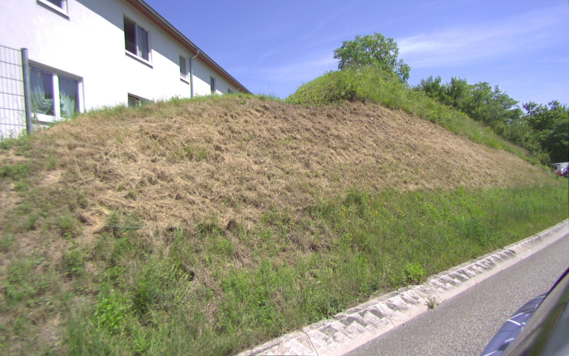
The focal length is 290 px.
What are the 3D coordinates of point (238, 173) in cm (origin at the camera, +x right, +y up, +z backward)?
(-66, 1, -459)

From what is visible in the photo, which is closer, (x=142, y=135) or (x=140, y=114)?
(x=142, y=135)

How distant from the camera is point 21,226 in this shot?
104 inches

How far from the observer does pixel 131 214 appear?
325 cm

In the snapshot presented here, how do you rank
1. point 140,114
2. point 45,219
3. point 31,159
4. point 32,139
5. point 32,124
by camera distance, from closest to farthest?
point 45,219
point 31,159
point 32,139
point 32,124
point 140,114

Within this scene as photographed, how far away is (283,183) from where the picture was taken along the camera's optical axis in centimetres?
489

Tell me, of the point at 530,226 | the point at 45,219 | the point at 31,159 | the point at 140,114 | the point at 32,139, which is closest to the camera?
the point at 45,219

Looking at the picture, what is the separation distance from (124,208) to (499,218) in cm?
750

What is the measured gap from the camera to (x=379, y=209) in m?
5.35

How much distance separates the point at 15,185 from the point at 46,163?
0.45 meters

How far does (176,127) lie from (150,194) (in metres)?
1.74

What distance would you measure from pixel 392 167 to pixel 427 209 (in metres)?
1.41

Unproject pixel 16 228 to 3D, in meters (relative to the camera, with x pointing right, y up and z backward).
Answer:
(-2.34, -0.46, -2.61)

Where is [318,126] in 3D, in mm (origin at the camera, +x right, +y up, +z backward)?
(910, 1118, -7159)

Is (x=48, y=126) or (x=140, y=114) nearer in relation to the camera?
(x=48, y=126)

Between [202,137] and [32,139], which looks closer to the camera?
[32,139]

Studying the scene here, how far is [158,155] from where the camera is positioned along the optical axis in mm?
4229

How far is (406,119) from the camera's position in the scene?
11.6 meters

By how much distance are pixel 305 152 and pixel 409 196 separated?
7.76 feet

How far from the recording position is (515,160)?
1993cm

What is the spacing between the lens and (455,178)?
28.8 feet

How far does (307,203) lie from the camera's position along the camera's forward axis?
15.2 ft

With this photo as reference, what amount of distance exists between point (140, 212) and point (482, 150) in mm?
17817
